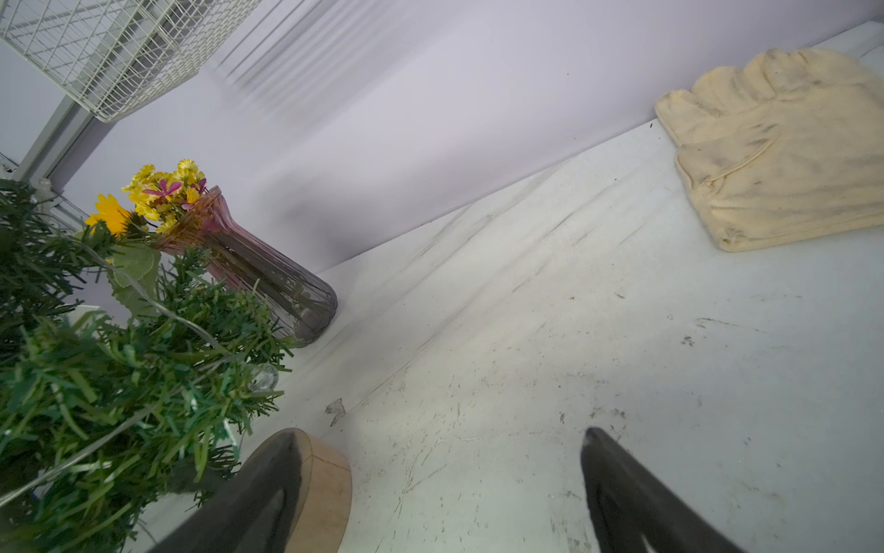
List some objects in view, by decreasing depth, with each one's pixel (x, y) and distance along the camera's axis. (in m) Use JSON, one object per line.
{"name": "pink glass vase", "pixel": [304, 305], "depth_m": 0.438}
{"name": "yellow flower", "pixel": [116, 218], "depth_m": 0.325}

